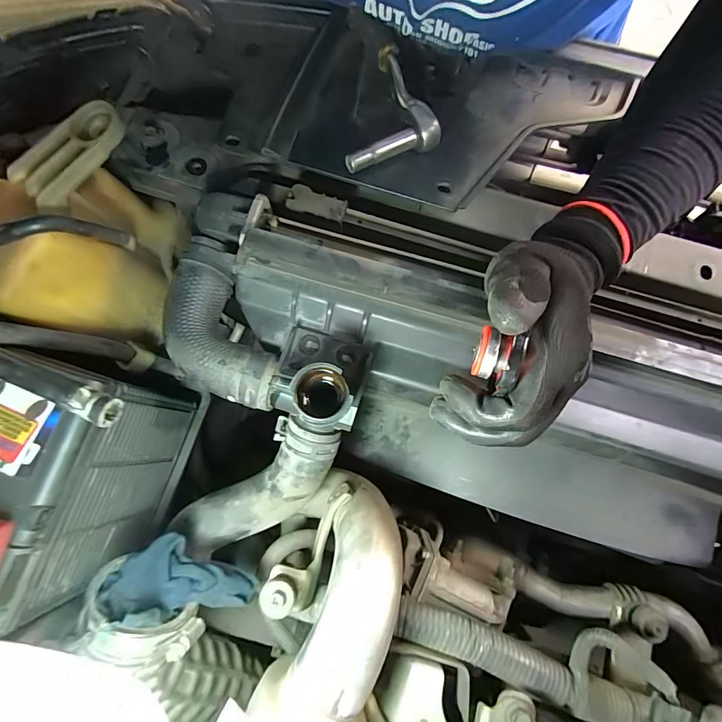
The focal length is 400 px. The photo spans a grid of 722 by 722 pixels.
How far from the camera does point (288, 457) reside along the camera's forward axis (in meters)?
0.31

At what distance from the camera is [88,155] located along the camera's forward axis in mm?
272

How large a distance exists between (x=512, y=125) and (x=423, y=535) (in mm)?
375

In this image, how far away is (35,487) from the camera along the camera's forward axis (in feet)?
0.83

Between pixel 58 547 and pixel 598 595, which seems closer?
pixel 58 547

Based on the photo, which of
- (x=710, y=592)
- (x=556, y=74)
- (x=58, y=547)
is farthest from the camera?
(x=710, y=592)

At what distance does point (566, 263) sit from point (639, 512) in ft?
0.82

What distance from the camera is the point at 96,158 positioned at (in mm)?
276

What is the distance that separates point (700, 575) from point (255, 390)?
0.59 meters

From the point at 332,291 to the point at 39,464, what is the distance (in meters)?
0.23

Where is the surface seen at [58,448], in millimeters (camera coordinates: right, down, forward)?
(-194, 56, 257)

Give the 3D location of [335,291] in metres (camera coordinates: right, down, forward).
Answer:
(-0.020, -0.054, 0.315)

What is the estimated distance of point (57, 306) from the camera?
299 mm

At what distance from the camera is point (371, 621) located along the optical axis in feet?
0.80

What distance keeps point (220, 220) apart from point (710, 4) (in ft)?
1.22

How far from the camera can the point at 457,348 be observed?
314mm

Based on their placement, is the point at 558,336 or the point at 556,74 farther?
the point at 556,74

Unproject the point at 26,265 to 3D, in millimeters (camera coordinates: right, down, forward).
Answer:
(-230, -66, 276)

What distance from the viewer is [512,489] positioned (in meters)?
0.35

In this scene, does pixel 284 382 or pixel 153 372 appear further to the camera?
pixel 153 372

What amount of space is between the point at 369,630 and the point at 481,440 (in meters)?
0.13

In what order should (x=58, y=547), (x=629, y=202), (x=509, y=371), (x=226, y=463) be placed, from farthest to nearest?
(x=226, y=463), (x=58, y=547), (x=629, y=202), (x=509, y=371)

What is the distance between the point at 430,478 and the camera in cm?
37.0
